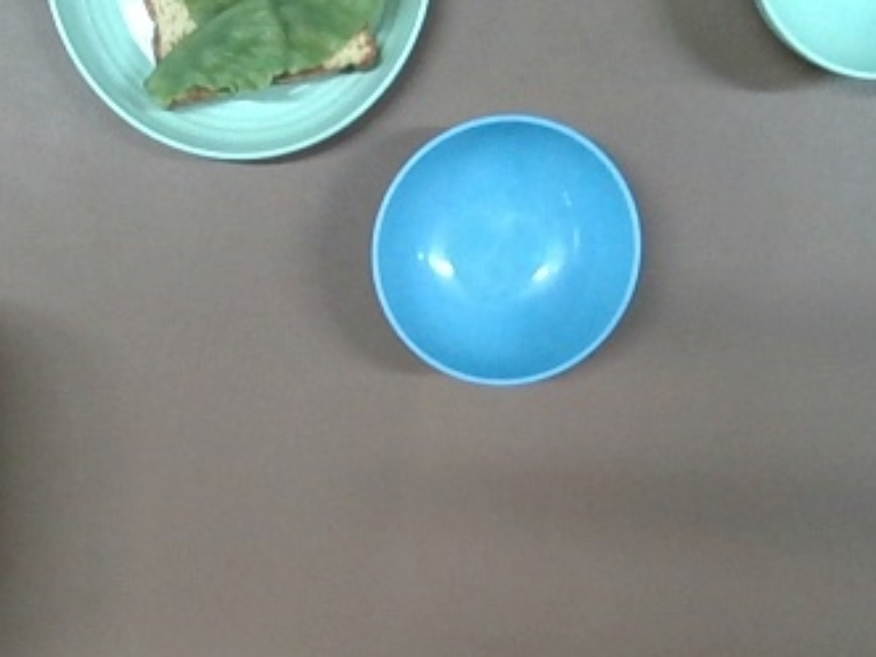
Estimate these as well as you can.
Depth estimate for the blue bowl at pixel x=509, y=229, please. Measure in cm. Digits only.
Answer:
55.0
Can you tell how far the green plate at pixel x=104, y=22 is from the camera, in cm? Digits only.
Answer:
53.4
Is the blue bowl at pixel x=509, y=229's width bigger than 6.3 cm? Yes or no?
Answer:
yes
